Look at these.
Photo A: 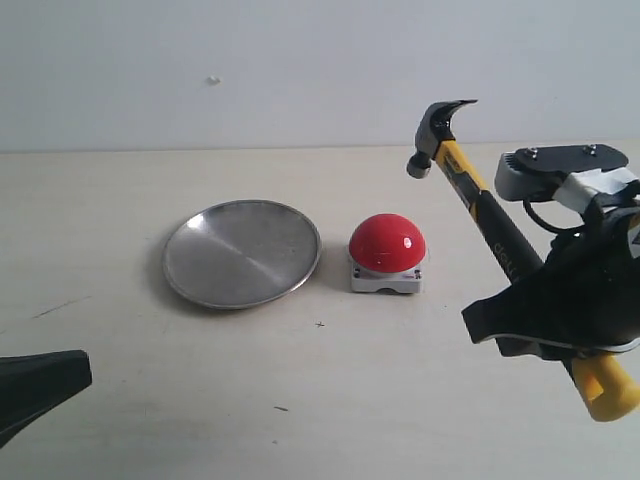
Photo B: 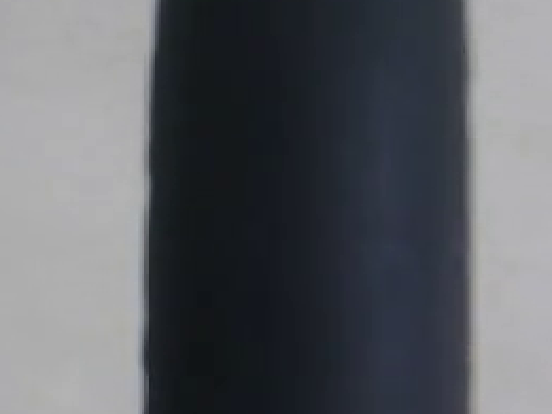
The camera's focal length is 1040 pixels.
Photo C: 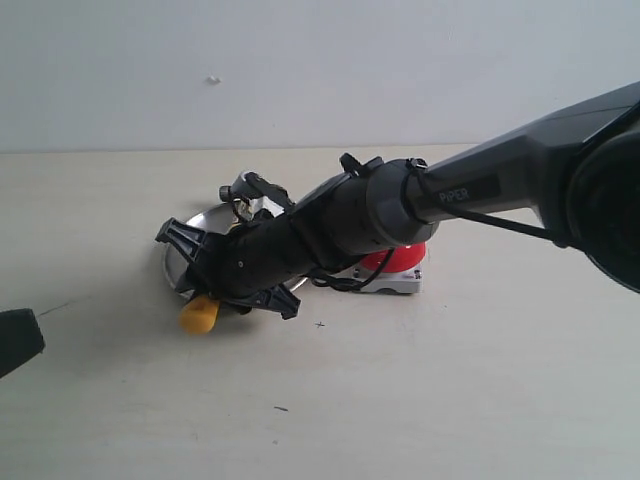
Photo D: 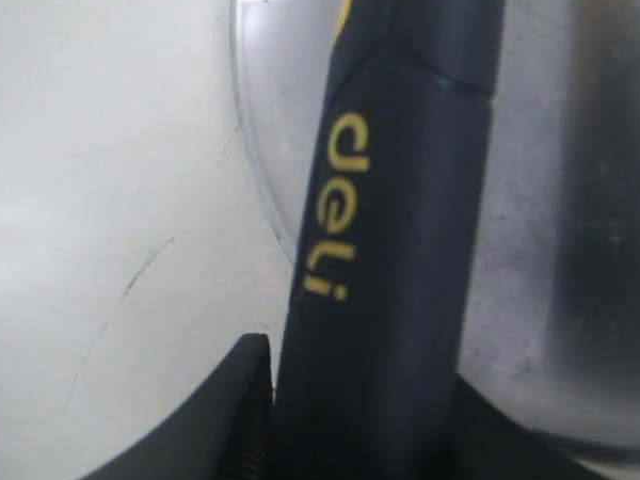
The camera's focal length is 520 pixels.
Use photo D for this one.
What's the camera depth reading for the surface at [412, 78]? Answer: 2.9 inches
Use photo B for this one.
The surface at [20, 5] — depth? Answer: 11.1 inches
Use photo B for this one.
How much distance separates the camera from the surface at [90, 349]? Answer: 10.5 inches
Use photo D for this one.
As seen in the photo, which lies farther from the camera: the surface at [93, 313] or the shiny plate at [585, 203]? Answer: The surface at [93, 313]
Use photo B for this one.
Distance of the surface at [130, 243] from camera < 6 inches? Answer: Nope
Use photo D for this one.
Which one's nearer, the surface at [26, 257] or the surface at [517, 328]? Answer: The surface at [517, 328]
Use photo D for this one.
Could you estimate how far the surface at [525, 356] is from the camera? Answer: 4.7 inches
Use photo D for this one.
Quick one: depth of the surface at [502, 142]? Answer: 4.9 inches
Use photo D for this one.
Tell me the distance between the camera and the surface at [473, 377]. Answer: 4.9 inches
